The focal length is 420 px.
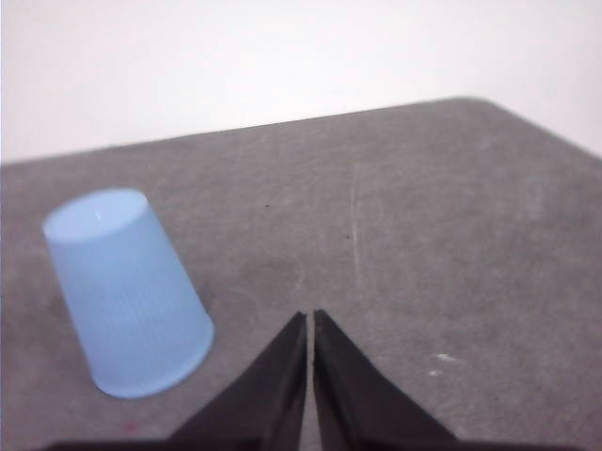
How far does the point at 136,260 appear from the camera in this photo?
0.790ft

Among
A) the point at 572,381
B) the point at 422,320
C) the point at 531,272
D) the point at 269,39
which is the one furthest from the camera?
the point at 269,39

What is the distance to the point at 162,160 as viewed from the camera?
0.62 meters

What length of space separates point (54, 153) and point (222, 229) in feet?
1.43

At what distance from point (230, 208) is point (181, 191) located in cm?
9.3

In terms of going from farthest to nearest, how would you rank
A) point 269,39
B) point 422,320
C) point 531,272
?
point 269,39
point 531,272
point 422,320

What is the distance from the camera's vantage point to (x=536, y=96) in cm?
71.5

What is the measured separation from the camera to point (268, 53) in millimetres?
647

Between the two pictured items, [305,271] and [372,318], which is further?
[305,271]

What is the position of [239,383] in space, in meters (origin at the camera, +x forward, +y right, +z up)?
(0.084, -0.014, -0.031)

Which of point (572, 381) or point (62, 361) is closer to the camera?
point (572, 381)

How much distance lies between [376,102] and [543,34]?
274 millimetres

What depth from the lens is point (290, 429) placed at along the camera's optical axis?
8.4 centimetres

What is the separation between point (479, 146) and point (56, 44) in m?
0.60

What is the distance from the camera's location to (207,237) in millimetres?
420

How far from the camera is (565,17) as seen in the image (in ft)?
2.15

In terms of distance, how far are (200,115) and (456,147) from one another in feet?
1.30

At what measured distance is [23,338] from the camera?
325mm

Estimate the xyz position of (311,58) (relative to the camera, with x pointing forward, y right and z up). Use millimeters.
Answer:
(657, 4, 256)

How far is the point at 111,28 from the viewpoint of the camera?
609 millimetres

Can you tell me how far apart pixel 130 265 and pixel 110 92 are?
20.27 inches

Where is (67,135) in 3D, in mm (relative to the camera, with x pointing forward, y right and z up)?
(681, -385, 141)
